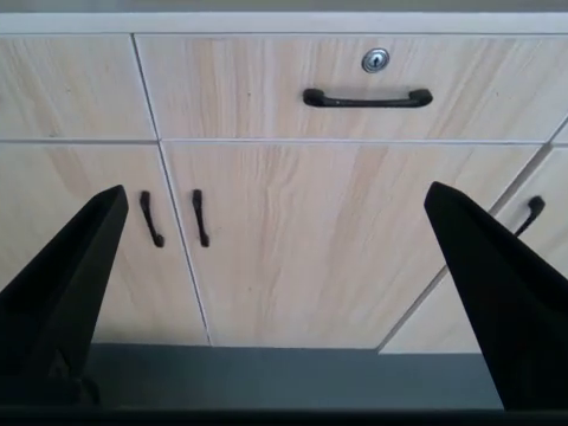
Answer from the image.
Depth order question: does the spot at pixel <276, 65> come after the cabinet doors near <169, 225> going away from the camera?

No

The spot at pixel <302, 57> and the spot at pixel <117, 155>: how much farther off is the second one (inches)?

3.5 inches

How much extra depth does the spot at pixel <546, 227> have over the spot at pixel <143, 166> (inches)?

5.6 inches

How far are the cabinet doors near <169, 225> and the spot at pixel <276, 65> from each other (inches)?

11.8 inches

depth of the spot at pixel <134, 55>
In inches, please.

13.8 inches

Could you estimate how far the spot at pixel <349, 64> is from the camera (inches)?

14.6 inches

